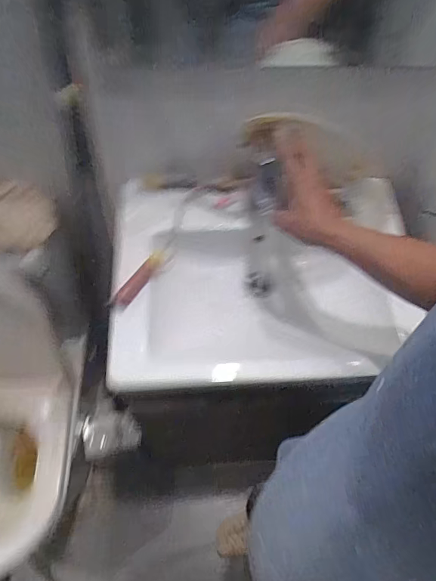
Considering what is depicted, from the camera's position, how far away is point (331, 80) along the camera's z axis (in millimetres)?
742

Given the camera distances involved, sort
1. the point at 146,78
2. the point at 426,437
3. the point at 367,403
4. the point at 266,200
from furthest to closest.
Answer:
the point at 266,200
the point at 146,78
the point at 367,403
the point at 426,437

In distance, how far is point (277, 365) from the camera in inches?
27.43

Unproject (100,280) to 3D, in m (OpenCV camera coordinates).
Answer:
(-0.282, -0.022, 1.026)

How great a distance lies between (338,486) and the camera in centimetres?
32.3

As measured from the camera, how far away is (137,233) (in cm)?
84.3

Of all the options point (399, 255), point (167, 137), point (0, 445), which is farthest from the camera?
point (0, 445)

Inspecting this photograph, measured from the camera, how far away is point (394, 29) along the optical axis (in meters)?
0.831

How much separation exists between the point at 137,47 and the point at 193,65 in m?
0.123

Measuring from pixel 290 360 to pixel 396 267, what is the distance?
0.819 ft

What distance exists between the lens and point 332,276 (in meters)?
0.867

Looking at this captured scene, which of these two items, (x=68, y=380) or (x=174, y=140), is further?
(x=68, y=380)

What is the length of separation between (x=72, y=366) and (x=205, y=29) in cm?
87.8

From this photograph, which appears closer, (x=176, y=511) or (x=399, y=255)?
(x=399, y=255)

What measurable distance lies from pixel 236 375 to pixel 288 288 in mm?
263

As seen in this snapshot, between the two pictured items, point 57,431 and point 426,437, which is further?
point 57,431

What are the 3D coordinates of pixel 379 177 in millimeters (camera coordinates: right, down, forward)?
(322, -224, 839)

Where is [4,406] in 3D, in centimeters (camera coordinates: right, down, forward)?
(-58.2, 31.6, 114.8)

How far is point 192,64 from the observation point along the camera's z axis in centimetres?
69.5

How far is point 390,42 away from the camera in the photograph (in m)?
0.839

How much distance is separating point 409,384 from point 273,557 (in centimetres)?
21.7

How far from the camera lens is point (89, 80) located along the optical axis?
663 millimetres

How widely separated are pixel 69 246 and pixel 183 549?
1.004 metres
